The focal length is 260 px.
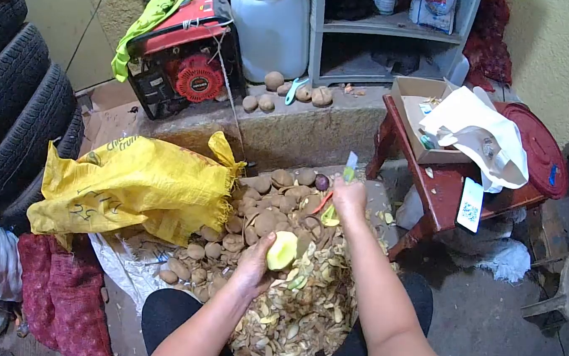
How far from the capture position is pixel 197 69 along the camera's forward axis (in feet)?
2.330

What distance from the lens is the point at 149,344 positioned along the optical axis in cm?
35.2

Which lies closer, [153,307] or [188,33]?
[153,307]

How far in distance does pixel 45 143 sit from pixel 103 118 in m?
0.465

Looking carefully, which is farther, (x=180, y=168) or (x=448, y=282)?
(x=448, y=282)

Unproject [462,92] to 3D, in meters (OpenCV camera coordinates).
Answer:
(0.587, -0.277, 0.664)

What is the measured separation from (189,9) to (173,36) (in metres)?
0.127

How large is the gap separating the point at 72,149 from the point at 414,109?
4.283 feet

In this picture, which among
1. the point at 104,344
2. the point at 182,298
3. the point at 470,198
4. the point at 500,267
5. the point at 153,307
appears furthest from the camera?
the point at 500,267

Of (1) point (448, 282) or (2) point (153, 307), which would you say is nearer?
(2) point (153, 307)

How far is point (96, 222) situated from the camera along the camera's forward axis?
58.9 centimetres

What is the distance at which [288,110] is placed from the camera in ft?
2.721

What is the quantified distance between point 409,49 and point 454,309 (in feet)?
3.423

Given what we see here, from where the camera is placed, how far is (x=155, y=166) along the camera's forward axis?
0.621m

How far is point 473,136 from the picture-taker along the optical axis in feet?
1.770

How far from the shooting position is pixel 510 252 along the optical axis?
79.8 centimetres

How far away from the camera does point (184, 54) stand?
702 millimetres

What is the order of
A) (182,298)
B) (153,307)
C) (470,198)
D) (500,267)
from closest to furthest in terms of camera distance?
(153,307) < (182,298) < (470,198) < (500,267)

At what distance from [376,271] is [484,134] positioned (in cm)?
51.3

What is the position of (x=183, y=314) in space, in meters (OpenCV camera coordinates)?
(-0.199, 0.273, 0.434)

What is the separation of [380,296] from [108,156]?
0.844m

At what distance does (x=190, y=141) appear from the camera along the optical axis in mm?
856

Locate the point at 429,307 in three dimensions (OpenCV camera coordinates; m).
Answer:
(0.546, 0.481, 0.765)
